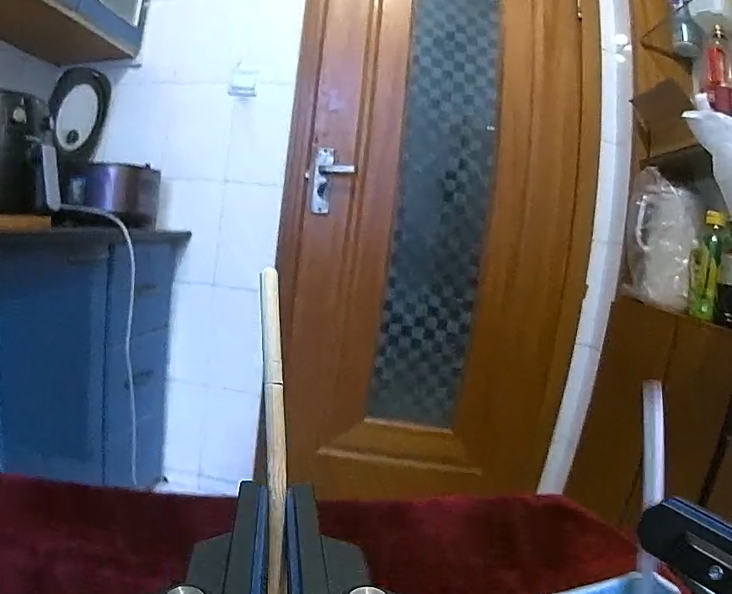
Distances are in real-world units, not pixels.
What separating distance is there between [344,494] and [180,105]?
1231 mm

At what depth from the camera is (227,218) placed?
1.40 metres

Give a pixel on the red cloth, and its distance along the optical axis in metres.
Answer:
(56, 560), 0.252 metres

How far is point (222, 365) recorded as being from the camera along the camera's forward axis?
1.45 m

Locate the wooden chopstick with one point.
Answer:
(271, 426)

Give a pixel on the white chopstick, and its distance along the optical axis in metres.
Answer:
(652,451), 0.165 metres

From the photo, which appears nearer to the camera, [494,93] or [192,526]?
[192,526]

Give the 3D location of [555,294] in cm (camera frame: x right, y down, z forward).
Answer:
(53.6, -1.7, 140.3)

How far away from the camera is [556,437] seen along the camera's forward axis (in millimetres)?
1436

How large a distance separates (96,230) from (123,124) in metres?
0.65

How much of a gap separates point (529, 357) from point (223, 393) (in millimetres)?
887

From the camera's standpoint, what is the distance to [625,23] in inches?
49.94

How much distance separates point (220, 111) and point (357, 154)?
409mm

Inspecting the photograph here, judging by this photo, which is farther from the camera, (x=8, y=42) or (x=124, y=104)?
(x=124, y=104)

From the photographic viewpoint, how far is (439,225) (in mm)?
1390

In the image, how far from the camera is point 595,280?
4.585 ft

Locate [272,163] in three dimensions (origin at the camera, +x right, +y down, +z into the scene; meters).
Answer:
(-0.247, -0.371, 1.389)

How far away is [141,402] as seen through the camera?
1.26 m

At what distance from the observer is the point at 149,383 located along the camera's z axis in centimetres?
130.8

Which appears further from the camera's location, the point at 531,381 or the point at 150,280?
the point at 531,381
